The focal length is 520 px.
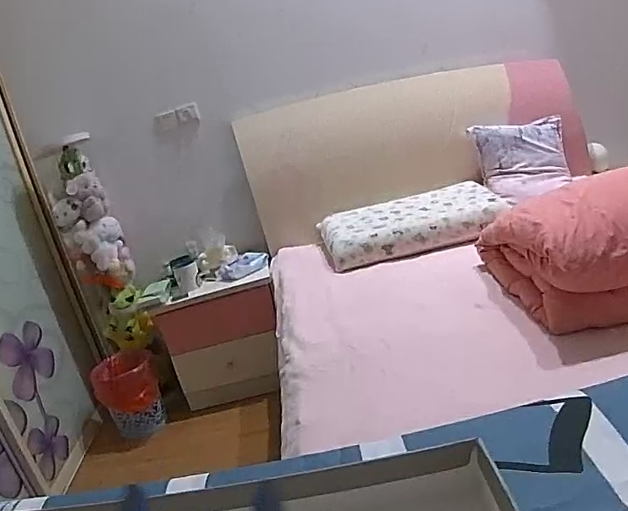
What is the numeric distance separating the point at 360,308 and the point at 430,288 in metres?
0.199

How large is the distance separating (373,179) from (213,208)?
2.142 feet

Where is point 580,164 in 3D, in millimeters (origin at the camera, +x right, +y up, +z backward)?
(1148, 434, -2018)

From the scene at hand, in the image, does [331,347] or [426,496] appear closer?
[426,496]

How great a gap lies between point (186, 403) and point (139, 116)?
3.930 feet

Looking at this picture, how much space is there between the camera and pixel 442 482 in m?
0.241

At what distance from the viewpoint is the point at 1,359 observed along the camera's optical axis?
1.444 meters

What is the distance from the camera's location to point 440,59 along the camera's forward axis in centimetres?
204.7

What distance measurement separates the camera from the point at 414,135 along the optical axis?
6.650ft

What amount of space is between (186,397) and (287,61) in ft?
4.573

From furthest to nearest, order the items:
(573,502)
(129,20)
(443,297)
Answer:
(129,20)
(443,297)
(573,502)

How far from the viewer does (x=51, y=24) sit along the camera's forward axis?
74.49 inches

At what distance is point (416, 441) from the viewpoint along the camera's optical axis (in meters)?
0.302

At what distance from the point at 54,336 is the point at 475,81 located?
199.0 cm

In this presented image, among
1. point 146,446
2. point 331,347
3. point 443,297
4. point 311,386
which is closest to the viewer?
point 311,386

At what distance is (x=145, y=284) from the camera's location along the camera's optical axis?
83.55 inches

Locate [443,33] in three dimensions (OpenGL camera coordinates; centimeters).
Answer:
(57.3, 94.4, -202.6)

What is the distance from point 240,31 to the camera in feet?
6.487

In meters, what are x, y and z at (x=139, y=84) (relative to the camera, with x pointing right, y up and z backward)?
(-0.670, 0.726, -1.985)

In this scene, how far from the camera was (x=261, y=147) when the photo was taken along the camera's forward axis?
2.024 m

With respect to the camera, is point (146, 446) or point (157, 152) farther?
point (157, 152)

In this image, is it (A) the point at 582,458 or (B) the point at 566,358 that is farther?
(B) the point at 566,358

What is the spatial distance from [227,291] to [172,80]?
900 millimetres
